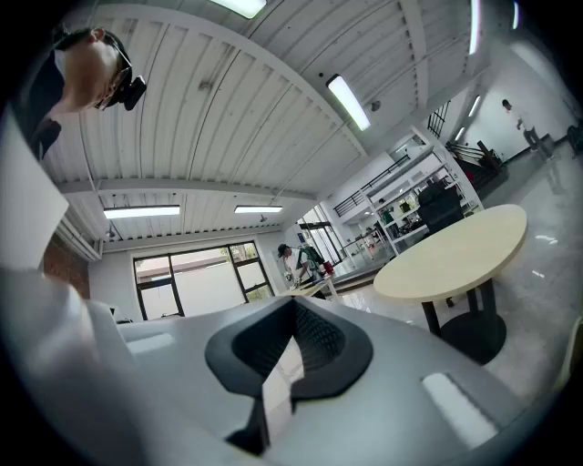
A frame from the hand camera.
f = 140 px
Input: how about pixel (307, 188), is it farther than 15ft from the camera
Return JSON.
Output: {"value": false}
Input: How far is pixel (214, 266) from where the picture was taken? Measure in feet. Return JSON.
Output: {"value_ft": 11.8}
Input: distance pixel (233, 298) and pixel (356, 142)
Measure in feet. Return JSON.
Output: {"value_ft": 16.3}
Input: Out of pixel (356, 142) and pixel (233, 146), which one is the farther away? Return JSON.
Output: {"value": "pixel (356, 142)"}
